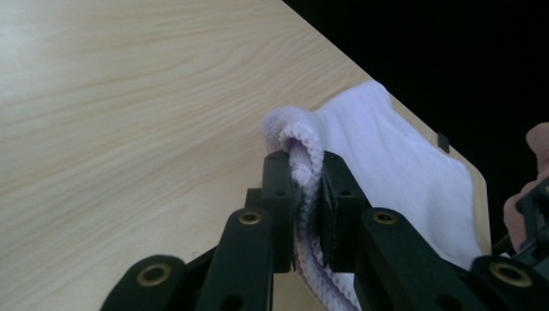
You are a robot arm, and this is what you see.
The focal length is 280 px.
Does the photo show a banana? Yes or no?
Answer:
no
I'd like the distance from the camera to the stitched hem located at x=304, y=169. A rough figure will do. Say it as you would aloud. It may not be in the frame, in which case answer unknown.
Answer:
ten centimetres
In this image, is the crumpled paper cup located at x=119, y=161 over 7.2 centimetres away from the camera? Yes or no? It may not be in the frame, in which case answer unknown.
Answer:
unknown
